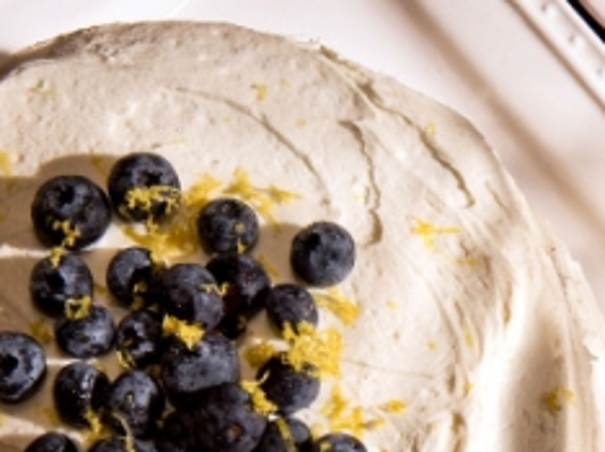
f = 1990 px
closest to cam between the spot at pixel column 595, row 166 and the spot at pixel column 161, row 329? The spot at pixel column 161, row 329.
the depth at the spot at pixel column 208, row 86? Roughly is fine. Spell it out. Forty-nine centimetres.
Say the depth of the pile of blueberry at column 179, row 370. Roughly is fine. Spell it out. Forty-six centimetres.
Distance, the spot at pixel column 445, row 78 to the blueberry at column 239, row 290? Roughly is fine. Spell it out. Fourteen centimetres.
